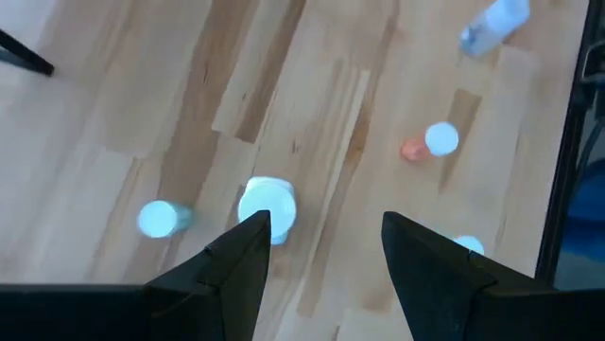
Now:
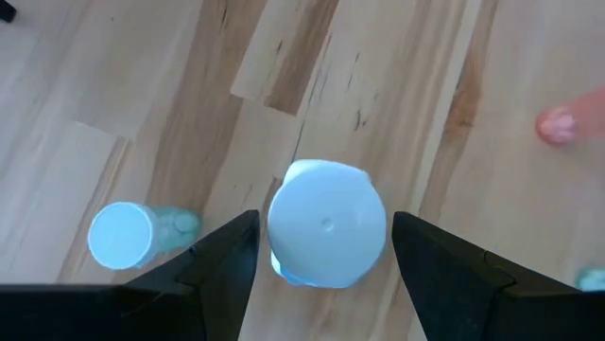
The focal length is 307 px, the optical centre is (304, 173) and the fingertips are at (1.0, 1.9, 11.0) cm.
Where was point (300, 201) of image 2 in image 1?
[253, 204]
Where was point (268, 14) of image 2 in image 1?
[236, 74]
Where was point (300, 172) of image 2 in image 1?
[253, 187]
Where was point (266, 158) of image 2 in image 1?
[234, 172]
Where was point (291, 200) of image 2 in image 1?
[249, 203]
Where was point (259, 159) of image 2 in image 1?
[230, 173]
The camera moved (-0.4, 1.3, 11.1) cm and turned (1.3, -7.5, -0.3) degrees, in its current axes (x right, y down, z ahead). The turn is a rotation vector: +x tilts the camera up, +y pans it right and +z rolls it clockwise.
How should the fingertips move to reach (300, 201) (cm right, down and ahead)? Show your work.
In image 1: (253, 204)
Lens distortion: small
With the camera's turn undone = (253, 204) rotated by (-1.3, 7.5, 0.3) degrees = (293, 210)
Shift in y = 210 - 201 = 9 px, too small to triangulate
Depth ~ 9.4 cm
Right of the camera = (x - centre x) * depth / focal length = (300 - 304) * 9.4 / 307 = -0.1 cm
Down from the camera = (y - centre y) * depth / focal length = (201 - 173) * 9.4 / 307 = 0.9 cm
Offset = (right, down, depth) - fingertips = (-0.1, 0.9, 9.4) - (1.0, 1.9, 11.0) = (-1.1, -1.0, -1.6) cm
Between the fingers? maybe
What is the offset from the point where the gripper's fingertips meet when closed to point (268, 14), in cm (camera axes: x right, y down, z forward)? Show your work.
In image 1: (236, 74)
Lens distortion: small
With the camera's turn undone = (236, 74) rotated by (-1.3, 7.5, 0.3) degrees = (278, 83)
Shift in y = 83 - 14 = 69 px
Pixels from centre = 83 - 173 = -90 px
Depth = (focal length * move down - pixels from centre * move ahead) / shift = (307 * 1.3 - (-90) * 11.1) / 69 = (399.1 - (-999)) / 69 = 1398.1 / 69 = 20.3 cm
Right of the camera = (x - centre x) * depth / focal length = (268 - 304) * 20.3 / 307 = -2.4 cm
Down from the camera = (y - centre y) * depth / focal length = (14 - 173) * 20.3 / 307 = -10.5 cm
Offset = (right, down, depth) - fingertips = (-2.4, -10.5, 20.3) - (1.0, 1.9, 11.0) = (-3.4, -12.4, 9.3) cm
Between the fingers? no
